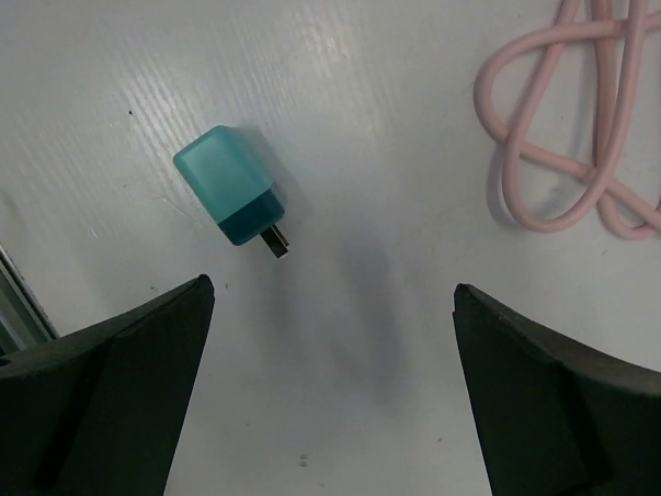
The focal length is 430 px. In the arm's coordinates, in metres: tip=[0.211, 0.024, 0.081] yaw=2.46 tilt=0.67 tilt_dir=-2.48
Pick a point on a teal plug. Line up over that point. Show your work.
Teal plug: at (220, 168)
Spot straight below the gripper: (313, 240)
Error right in the picture ≈ -0.039 m
Error up in the picture ≈ 0.040 m
Picture right, in the arm's axes = (cos(yaw), sin(yaw)) = (cos(2.46), sin(2.46)) = (-0.777, 0.630)
Picture up, in the arm's axes = (-sin(yaw), cos(yaw)) = (-0.630, -0.777)
Move = error right × picture right + error up × picture up = -0.039 × (-0.777, 0.630) + 0.040 × (-0.630, -0.777) = (0.005, -0.056) m
New position = tip + move = (0.211, 0.024) + (0.005, -0.056) = (0.216, -0.032) m
Distance to move = √(0.005² + (-0.056)²) = 0.056 m
Already lined up (within 0.02 m)? 0.056 ≥ 0.02, so no
